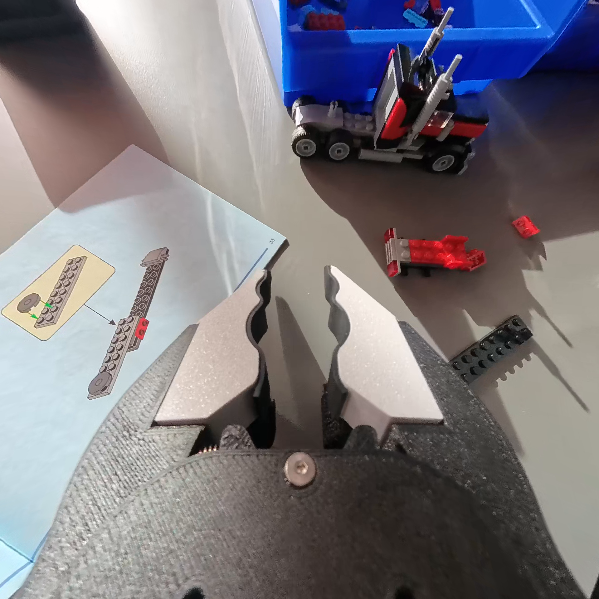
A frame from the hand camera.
| depth at the blue bin at (349, 59) | 162 mm |
| est. distance the red stud assembly at (434, 256) to the long black plate at (491, 348) | 69 mm |
| Euclidean the open instruction booklet at (113, 291)–the red-and-black truck at (389, 129) | 196 mm |
| the blue bin at (349, 59) / the small red brick at (525, 226) distance | 172 mm |
| 3D distance between pixel (77, 246) and pixel (19, 72) | 151 mm |
| distance camera to the red stud assembly at (434, 256) | 167 mm |
